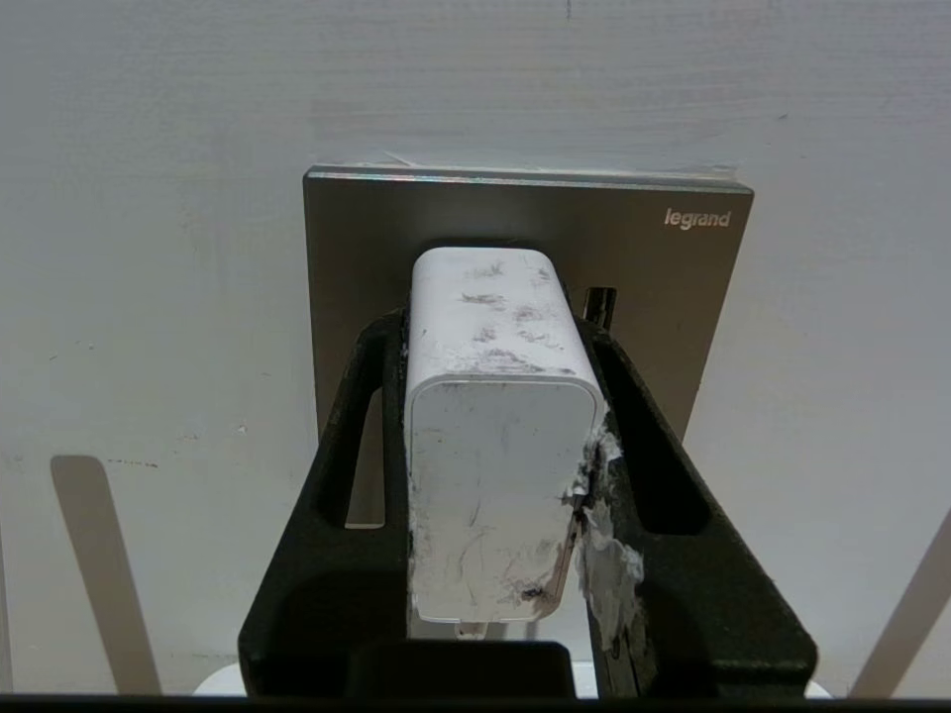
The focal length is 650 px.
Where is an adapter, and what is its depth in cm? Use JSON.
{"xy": [502, 396], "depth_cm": 8.4}
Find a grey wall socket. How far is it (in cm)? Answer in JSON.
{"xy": [529, 223], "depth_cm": 11.7}
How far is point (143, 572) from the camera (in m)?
0.185
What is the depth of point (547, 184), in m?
0.114
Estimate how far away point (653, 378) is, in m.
0.133
